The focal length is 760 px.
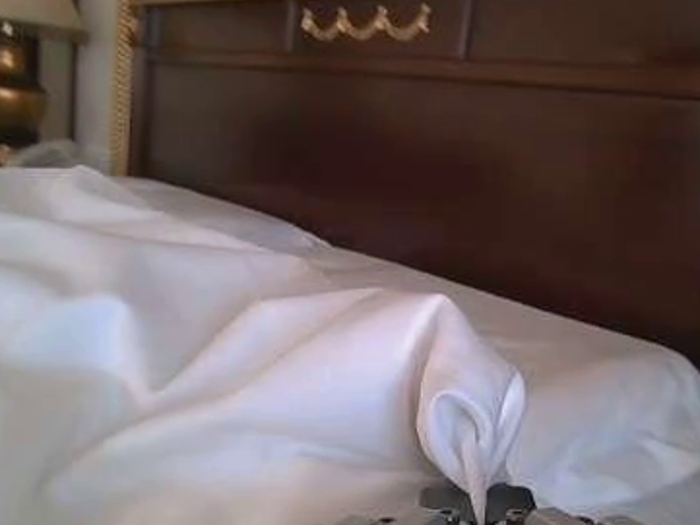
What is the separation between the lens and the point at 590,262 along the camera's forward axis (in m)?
0.923

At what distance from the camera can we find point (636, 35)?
2.896ft

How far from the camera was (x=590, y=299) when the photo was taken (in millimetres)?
920

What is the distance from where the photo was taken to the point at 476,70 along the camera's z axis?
106.6cm

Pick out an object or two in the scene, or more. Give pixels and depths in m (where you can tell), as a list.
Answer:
- headboard (600,185): 0.911 m
- white duvet (117,341)

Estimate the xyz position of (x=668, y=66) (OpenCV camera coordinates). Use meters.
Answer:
(0.361, -0.223, 0.848)

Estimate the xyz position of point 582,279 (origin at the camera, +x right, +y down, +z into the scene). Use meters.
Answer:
(0.292, 0.022, 0.931)

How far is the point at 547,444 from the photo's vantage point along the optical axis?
1.735ft

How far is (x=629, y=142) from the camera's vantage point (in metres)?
0.883

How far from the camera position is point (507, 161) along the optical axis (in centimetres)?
102.4

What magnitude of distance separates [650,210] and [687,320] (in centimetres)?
13.6

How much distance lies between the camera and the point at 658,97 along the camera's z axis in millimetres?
855

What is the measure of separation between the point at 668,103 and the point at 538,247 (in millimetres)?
242
